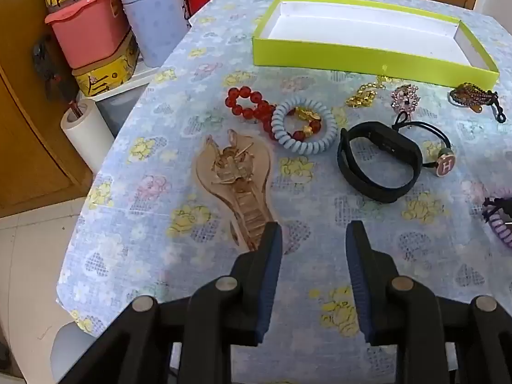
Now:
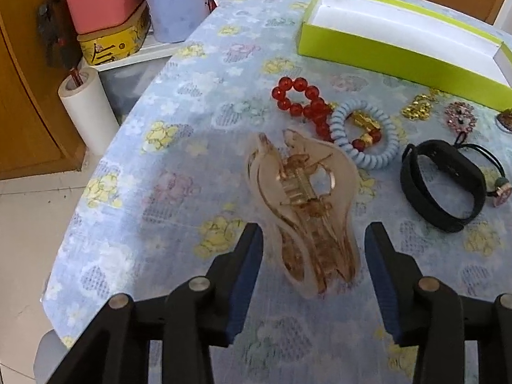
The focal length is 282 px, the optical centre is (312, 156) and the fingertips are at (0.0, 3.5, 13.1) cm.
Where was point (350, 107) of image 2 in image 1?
[289, 105]
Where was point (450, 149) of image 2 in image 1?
[383, 129]
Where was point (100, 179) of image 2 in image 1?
[98, 188]
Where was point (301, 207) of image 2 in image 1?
[230, 185]
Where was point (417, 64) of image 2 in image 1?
[364, 57]
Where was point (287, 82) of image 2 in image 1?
[234, 92]
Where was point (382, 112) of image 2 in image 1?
[321, 104]
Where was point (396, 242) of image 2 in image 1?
[331, 216]
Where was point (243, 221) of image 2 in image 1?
[204, 206]
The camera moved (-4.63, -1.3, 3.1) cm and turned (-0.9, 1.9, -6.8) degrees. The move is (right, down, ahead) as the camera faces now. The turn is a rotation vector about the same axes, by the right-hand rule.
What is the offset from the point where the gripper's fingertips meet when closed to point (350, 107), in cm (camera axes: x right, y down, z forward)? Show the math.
Match in image 1: (289, 105)
Lens distortion: small
Without the rotation = (289, 105) rotated by (0.9, -1.9, 6.8) degrees = (286, 97)
Shift in x = 286 − 350 = -64 px
Pixels from centre = 286 − 312 = -26 px
Depth = (focal length × move right − pixels from centre × move ahead) / shift = (282 × (-4.63) − (-26) × 3.1) / (-64) = (-1305.66 − (-80.6)) / (-64) = -1225.06 / (-64) = 19.1 cm
Right of the camera = (x − centre x) × depth / focal length = (350 − 312) × 19.1 / 282 = 2.6 cm
Down from the camera = (y − centre y) × depth / focal length = (107 − 156) × 19.1 / 282 = -3.3 cm
From the fingertips = (right, down, depth) − fingertips = (2.6, -3.3, 19.1) − (0.0, 3.5, 13.1) = (2.6, -6.8, 6.0) cm
Between the fingers? no
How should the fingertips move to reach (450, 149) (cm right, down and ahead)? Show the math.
Match in image 1: (383, 129)
Lens distortion: too large to triangulate
Depth ≈ 17.8 cm
Right of the camera ≈ 9.6 cm
Down from the camera ≈ -0.4 cm
From the fingertips = (right, down, depth) − fingertips = (9.6, -0.4, 17.8) − (0.0, 3.5, 13.1) = (9.6, -3.9, 4.7) cm
Between the fingers? no
